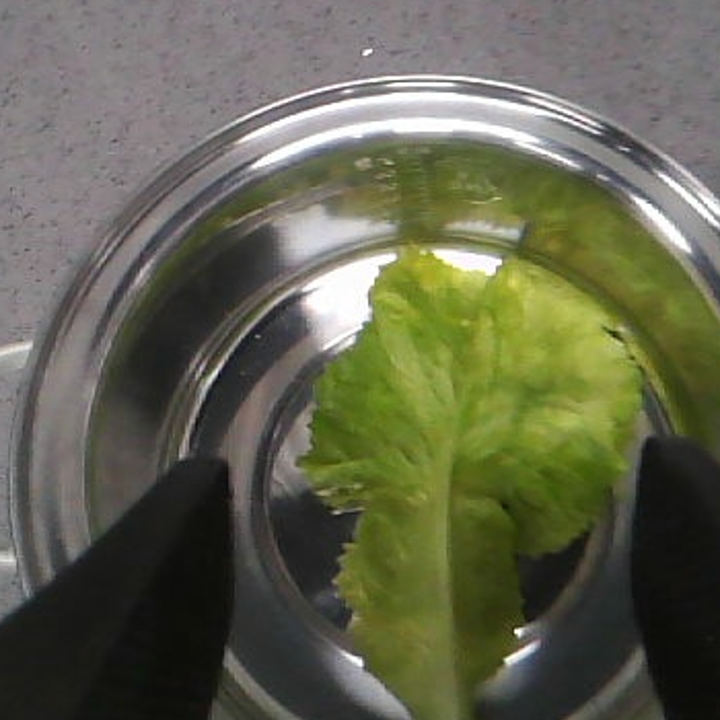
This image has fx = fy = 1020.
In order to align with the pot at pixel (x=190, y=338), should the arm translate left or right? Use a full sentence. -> Relative to the end effector, the pot at pixel (x=190, y=338) falls on the left.
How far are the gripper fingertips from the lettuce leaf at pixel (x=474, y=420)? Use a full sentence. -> Measured at the fingertips, my distance to the lettuce leaf at pixel (x=474, y=420) is 23.9 cm.
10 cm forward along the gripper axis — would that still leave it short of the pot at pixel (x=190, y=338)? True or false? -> True.
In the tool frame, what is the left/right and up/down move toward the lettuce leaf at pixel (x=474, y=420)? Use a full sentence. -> The in-plane displacement from the gripper axis to the lettuce leaf at pixel (x=474, y=420) amounts to 1.9 cm right and 11.1 cm down.
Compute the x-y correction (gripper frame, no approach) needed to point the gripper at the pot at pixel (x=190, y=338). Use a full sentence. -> Aligning the claw with the pot at pixel (x=190, y=338) in gripper coordinates takes 8.1 cm left and 8.7 cm down.
